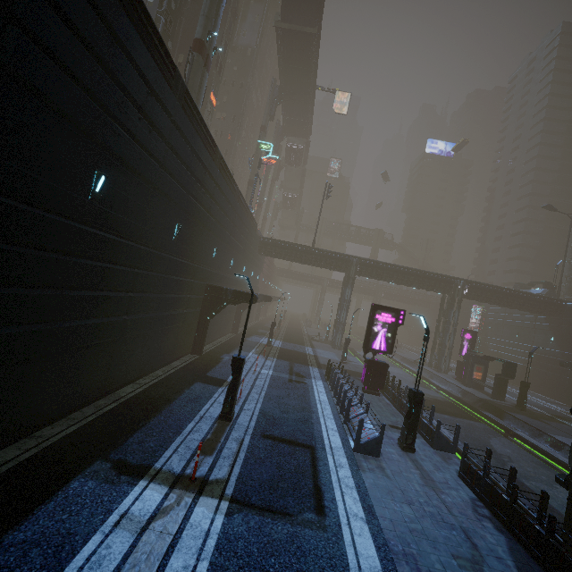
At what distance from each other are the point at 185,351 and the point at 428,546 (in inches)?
628

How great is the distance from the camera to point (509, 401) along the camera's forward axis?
27.4 meters

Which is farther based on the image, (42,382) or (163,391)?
(163,391)

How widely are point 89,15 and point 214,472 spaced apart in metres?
12.0

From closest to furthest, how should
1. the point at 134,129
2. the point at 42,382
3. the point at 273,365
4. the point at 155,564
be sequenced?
the point at 155,564 → the point at 42,382 → the point at 134,129 → the point at 273,365

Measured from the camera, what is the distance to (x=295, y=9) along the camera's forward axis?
34312mm

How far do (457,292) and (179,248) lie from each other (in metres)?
35.0

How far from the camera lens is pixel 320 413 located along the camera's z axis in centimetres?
1398

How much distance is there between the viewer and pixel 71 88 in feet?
22.2

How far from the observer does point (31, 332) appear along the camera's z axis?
280 inches

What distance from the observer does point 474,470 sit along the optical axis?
10023mm

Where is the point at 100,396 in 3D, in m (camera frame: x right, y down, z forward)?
(-7.04, 4.19, 10.86)

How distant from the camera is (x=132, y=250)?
1052 cm

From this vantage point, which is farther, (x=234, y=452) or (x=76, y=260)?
(x=234, y=452)

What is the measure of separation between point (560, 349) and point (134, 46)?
161ft

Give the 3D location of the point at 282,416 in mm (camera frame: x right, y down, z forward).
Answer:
(-138, 5773, 12609)

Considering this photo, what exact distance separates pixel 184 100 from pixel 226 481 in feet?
49.3

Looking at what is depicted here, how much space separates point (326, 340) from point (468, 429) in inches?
965

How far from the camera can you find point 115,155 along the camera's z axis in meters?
8.73

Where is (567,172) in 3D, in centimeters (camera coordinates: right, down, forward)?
(6489, -2622, 6581)

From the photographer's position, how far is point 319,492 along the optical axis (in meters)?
8.09

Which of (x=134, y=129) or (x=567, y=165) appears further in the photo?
(x=567, y=165)

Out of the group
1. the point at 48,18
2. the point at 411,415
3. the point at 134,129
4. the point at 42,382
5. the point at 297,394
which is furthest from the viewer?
the point at 297,394
